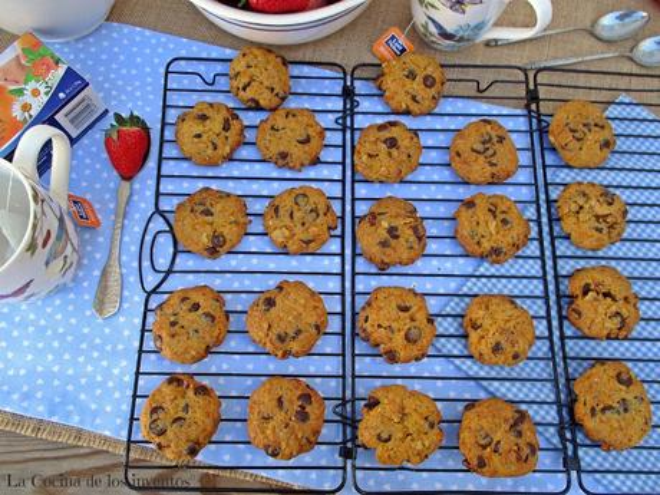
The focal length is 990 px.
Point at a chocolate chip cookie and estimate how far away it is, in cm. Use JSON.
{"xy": [613, 406], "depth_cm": 79.7}
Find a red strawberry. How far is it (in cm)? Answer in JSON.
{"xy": [128, 144], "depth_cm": 86.5}
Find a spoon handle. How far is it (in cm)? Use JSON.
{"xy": [112, 263], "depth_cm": 85.8}
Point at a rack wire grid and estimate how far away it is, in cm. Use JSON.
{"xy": [246, 281], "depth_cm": 85.2}
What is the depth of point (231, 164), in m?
0.89
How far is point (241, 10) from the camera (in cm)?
82.3
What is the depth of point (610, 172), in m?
0.90
